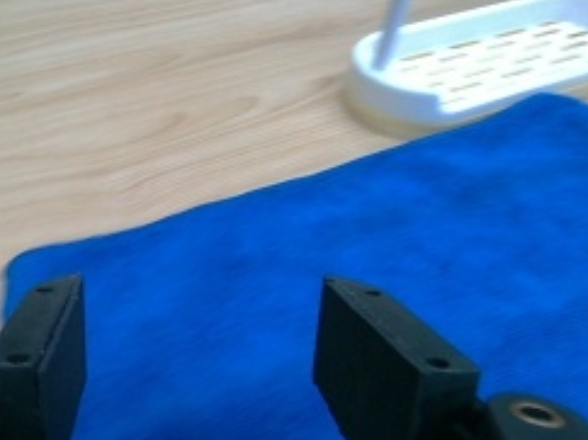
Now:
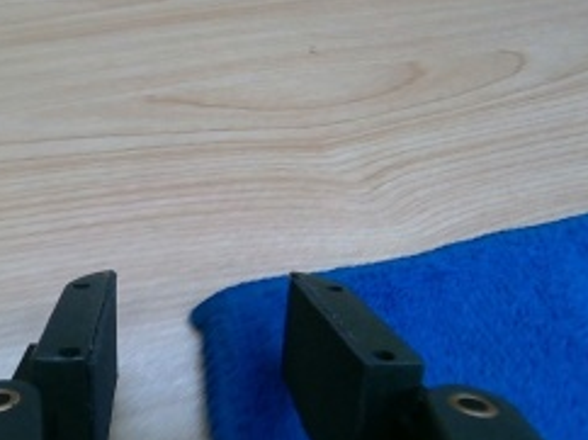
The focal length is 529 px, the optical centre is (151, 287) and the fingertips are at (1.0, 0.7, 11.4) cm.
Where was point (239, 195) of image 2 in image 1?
[45, 208]
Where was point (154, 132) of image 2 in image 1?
out of view
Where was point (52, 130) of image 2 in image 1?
out of view
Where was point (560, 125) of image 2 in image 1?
[268, 139]
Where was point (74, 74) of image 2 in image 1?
out of view
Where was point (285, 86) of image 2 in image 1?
[89, 139]
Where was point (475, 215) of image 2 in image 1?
[196, 199]
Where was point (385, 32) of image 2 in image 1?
[164, 96]
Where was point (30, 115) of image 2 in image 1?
out of view
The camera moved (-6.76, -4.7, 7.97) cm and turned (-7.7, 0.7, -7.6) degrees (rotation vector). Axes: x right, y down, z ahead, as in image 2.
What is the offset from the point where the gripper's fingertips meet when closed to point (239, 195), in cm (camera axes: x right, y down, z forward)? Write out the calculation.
Match in image 1: (45, 208)
Lens distortion: small
Without the rotation = (45, 208) rotated by (7.7, -0.7, 7.6) degrees = (51, 119)
Disparity in x = 51 - 239 = -188 px
Pixels from centre = 51 - 151 = -100 px
Depth = (focal length × move right - pixels from centre × move ahead) / disparity = (529 × (-6.76) - (-100) × 7.97) / (-188) = (-3576.04 - (-797)) / (-188) = -2779.04 / (-188) = 14.8 cm
Right of the camera = (x - centre x) × depth / focal length = (239 - 151) × 14.8 / 529 = 2.5 cm
Down from the camera = (y - centre y) × depth / focal length = (195 - 287) × 14.8 / 529 = -2.6 cm
Offset = (right, down, depth) - fingertips = (2.5, -2.6, 14.8) - (1.0, 0.7, 11.4) = (1.5, -3.3, 3.4) cm
Would closing now pinch that exact spot? no
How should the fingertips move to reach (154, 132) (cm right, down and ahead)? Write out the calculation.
Match in image 1: out of view, so can't triangulate
Depth by eye ≈ 16.1 cm
Right of the camera = (x - centre x) × depth / focal length = (154 - 151) × 16.1 / 529 = 0.1 cm
Down from the camera = (y - centre y) × depth / focal length = (132 - 287) × 16.1 / 529 = -4.7 cm
Offset = (right, down, depth) - fingertips = (0.1, -4.7, 16.1) - (1.0, 0.7, 11.4) = (-0.9, -5.4, 4.7) cm
Would closing now pinch that exact spot? no
